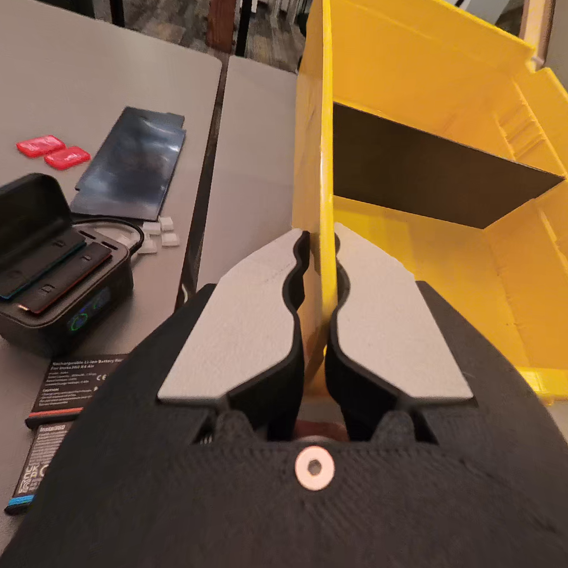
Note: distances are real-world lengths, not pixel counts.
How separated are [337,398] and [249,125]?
482 mm

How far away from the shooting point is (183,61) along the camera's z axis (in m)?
0.56

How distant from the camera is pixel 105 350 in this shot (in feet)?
0.81

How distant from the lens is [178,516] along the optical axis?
0.164 feet

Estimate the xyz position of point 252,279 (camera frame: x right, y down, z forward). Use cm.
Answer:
(-0.9, -0.2, 9.6)

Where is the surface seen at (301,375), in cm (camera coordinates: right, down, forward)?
(0.5, 2.2, 8.1)

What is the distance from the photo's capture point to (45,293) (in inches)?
7.97

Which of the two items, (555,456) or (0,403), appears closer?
(555,456)

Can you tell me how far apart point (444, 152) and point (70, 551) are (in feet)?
0.77

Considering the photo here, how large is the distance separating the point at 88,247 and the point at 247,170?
0.746 ft

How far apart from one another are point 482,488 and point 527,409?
0.87 inches

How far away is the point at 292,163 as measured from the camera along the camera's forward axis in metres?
0.43

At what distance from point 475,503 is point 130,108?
52.0 centimetres

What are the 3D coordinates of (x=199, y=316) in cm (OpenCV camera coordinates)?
(-2.1, 0.8, 8.6)

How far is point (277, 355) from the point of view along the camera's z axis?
0.243 ft

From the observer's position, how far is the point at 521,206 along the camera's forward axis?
233 millimetres

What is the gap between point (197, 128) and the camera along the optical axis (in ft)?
1.45

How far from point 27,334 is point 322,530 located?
0.722 feet

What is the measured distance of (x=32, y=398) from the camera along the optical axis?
218 millimetres
